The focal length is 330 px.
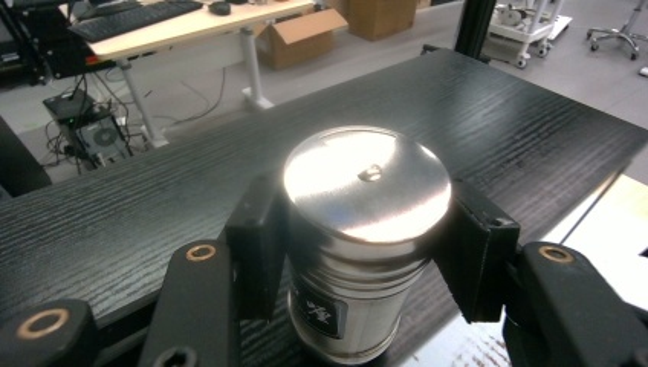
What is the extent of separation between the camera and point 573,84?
7.140ft

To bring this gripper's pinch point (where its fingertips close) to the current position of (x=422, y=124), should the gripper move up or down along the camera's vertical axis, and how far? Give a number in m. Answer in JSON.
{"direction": "up", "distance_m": 0.053}

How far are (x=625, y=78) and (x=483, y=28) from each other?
1.69 meters

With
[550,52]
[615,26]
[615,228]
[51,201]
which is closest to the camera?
[51,201]

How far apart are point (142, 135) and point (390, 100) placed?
1758mm

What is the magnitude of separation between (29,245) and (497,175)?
0.889ft

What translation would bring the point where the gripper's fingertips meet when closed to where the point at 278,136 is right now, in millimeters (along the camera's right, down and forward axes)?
(-43, -42, 128)

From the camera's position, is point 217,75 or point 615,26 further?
point 615,26

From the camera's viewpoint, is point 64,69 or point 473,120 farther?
point 64,69

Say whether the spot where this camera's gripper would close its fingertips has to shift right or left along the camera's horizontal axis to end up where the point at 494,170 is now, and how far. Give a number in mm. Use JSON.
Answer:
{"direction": "right", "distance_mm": 101}

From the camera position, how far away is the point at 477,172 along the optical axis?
215mm

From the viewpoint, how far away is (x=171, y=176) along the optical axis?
0.21 m

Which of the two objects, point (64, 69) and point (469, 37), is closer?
point (469, 37)

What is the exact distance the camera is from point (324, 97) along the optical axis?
283 millimetres

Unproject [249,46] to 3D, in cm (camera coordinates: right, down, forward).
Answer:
(-36.0, -66.4, 159.9)

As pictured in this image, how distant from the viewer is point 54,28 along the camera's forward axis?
2.00 meters

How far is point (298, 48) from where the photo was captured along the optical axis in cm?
227.1

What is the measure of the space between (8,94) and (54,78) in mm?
255

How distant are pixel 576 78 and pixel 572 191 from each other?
2.66m

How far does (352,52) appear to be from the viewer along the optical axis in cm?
251.9

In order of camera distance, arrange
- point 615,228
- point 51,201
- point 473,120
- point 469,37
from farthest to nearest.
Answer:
1. point 469,37
2. point 615,228
3. point 473,120
4. point 51,201

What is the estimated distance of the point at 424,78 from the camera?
0.31 m

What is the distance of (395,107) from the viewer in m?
0.27

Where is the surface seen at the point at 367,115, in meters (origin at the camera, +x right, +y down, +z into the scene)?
(0.034, -0.054, 0.262)

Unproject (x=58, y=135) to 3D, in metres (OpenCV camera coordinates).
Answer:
(-1.394, -0.256, 1.727)

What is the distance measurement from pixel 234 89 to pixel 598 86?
2356mm

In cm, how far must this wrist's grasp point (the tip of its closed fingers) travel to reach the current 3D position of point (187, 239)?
10.5
